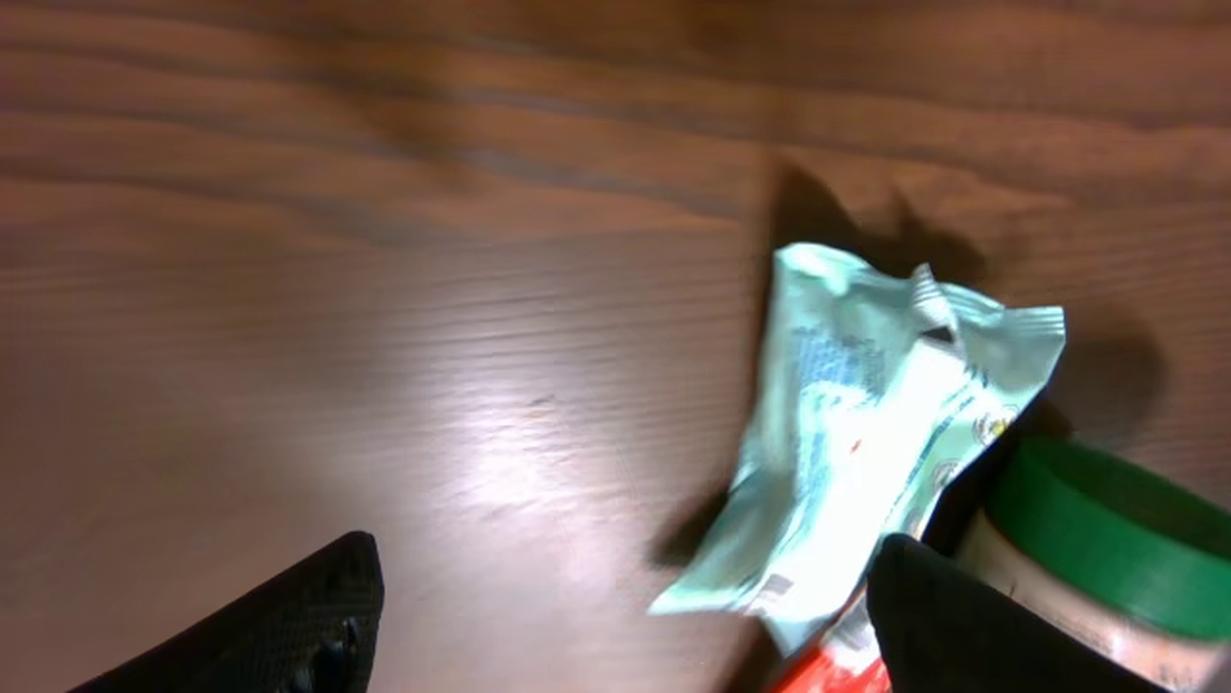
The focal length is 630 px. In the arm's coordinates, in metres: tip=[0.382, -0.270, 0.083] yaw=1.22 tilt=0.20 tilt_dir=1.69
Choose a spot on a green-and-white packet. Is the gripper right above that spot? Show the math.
Green-and-white packet: pixel (908, 366)
Going straight down, the gripper lands at: (560, 357)
Error right in the image ≈ 0.081 m
Error up in the image ≈ 0.007 m
Image right, in the arm's axes = (cos(yaw), sin(yaw)) = (cos(1.22), sin(1.22)) = (0.344, 0.939)
Image up, in the arm's axes = (-sin(yaw), cos(yaw)) = (-0.939, 0.344)
Move = error right × image right + error up × image up = 0.081 × (0.344, 0.939) + 0.007 × (-0.939, 0.344) = (0.021, 0.078) m
Goal = tip + move = (0.382, -0.270) + (0.021, 0.078) = (0.403, -0.192) m
Length of the move = √(0.021² + 0.078²) = 0.081 m
Lined up (within 0.02 m)? 0.081 ≥ 0.02, so no
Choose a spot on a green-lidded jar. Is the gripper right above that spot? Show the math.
Green-lidded jar: pixel (1097, 541)
Going straight down, the gripper lands at: (560, 357)
Error right in the image ≈ 0.139 m
Error up in the image ≈ -0.042 m
Image right, in the arm's axes = (cos(yaw), sin(yaw)) = (cos(1.22), sin(1.22)) = (0.344, 0.939)
Image up, in the arm's axes = (-sin(yaw), cos(yaw)) = (-0.939, 0.344)
Move = error right × image right + error up × image up = 0.139 × (0.344, 0.939) + (-0.042) × (-0.939, 0.344) = (0.087, 0.116) m
Goal = tip + move = (0.382, -0.270) + (0.087, 0.116) = (0.469, -0.154) m
Length of the move = √(0.087² + 0.116²) = 0.145 m
Lined up (within 0.02 m)? 0.145 ≥ 0.02, so no
